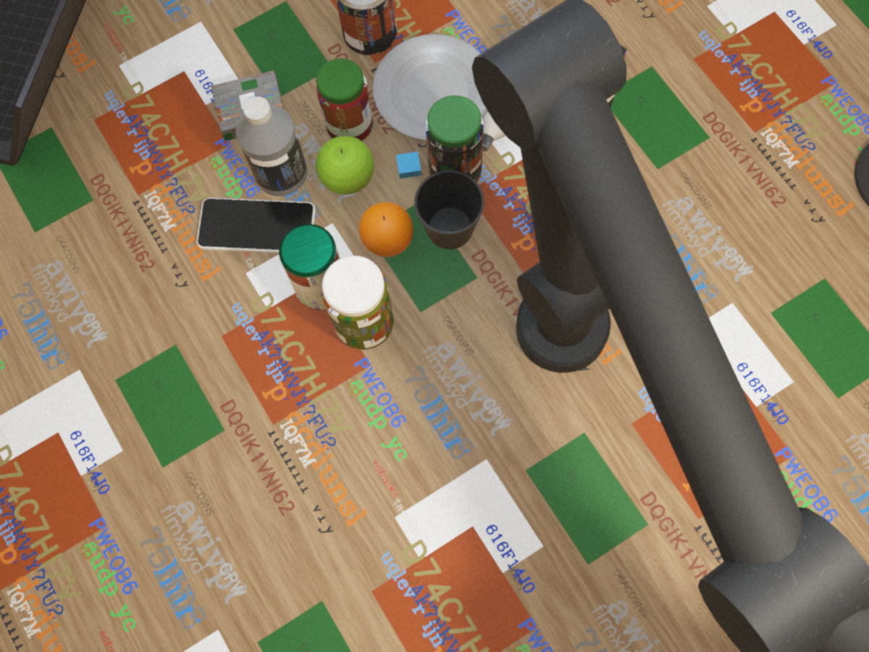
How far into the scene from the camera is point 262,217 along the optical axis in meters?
1.267

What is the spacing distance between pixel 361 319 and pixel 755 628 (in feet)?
1.854

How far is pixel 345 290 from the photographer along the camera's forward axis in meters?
1.096

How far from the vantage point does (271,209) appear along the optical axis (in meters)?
1.270

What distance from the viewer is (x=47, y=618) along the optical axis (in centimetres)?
112.8

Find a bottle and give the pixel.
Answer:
[271,147]

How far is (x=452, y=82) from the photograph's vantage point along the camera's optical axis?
132.6 cm

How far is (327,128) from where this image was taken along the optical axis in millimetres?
1287

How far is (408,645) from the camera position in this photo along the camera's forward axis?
1.108 metres

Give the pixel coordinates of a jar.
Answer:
(344,99)

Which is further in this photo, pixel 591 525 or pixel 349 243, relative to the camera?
pixel 349 243

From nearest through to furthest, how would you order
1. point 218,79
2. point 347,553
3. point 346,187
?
point 347,553
point 346,187
point 218,79

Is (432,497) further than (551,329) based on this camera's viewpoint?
Yes

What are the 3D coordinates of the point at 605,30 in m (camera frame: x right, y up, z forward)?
(0.133, 0.230, 0.772)

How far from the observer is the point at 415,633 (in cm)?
111.2

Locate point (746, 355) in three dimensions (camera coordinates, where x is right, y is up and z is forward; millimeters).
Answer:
(379, -36, 1201)

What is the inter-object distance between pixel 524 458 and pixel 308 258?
345 mm

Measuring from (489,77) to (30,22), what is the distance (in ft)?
2.815

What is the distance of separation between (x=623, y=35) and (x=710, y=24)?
11.8 centimetres
